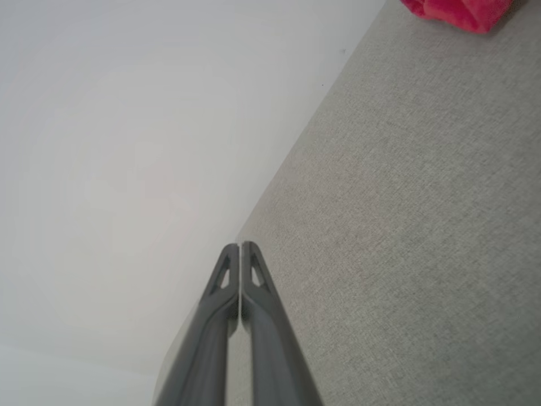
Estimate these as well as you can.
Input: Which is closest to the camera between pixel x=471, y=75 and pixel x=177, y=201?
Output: It looks like pixel x=471, y=75 is nearer.
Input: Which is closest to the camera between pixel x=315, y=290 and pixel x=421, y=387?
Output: It looks like pixel x=421, y=387 is nearer.
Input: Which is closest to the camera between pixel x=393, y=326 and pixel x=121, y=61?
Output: It looks like pixel x=393, y=326 is nearer.
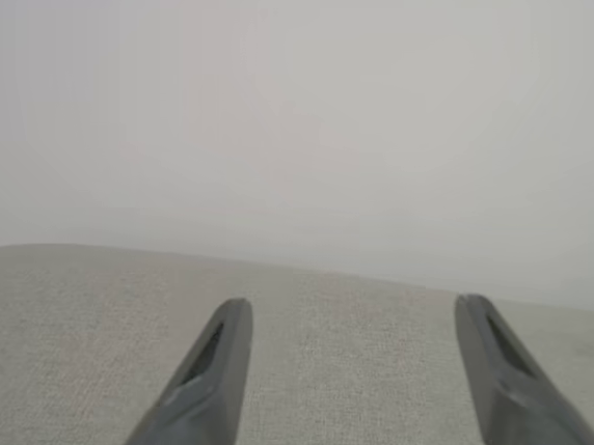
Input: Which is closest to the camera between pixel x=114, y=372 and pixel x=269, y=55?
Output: It looks like pixel x=114, y=372 is nearer.
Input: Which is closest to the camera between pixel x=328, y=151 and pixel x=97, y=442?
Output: It looks like pixel x=97, y=442 is nearer.
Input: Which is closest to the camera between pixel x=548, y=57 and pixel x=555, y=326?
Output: It looks like pixel x=555, y=326 is nearer.
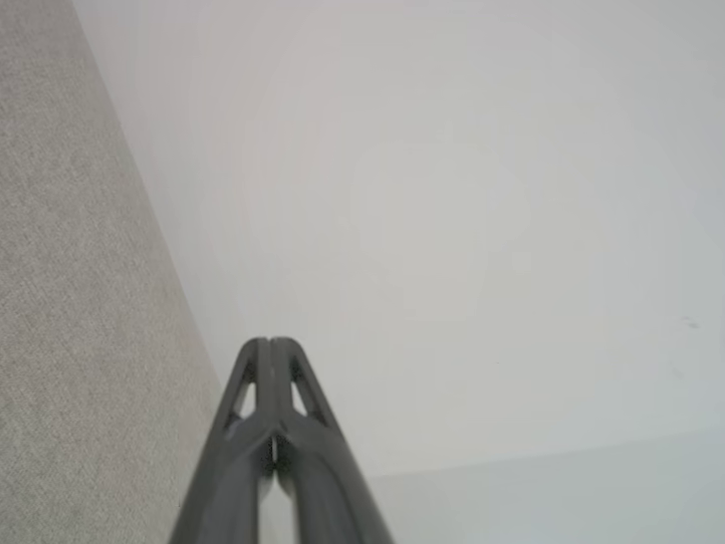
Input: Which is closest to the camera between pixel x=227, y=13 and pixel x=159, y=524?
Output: It looks like pixel x=159, y=524 is nearer.
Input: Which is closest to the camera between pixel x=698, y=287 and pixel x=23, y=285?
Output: It looks like pixel x=23, y=285 is nearer.
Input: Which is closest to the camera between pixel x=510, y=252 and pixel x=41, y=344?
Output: It looks like pixel x=41, y=344 is nearer.
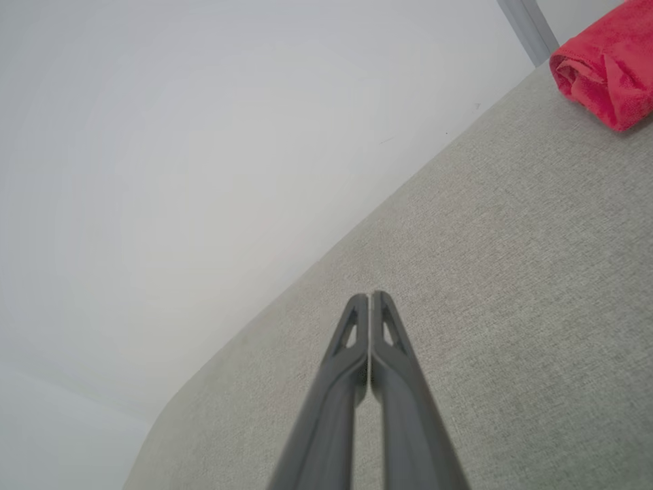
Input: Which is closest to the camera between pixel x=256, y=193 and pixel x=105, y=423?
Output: It looks like pixel x=256, y=193 is nearer.
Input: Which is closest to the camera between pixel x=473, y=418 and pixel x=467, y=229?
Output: It looks like pixel x=473, y=418 is nearer.
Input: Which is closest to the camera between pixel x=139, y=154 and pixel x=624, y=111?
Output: It looks like pixel x=624, y=111 is nearer.
